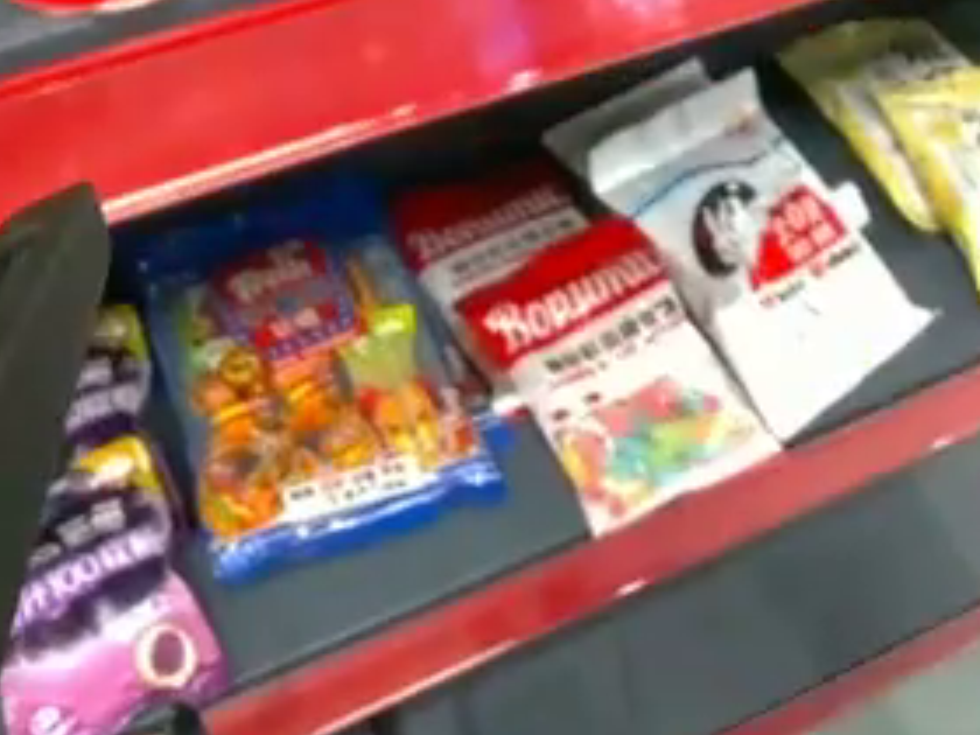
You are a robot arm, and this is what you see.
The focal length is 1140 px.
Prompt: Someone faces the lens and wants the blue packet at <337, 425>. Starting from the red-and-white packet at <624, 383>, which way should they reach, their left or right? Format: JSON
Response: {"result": "right"}

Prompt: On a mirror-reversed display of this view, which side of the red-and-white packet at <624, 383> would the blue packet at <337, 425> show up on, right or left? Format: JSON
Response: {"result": "right"}

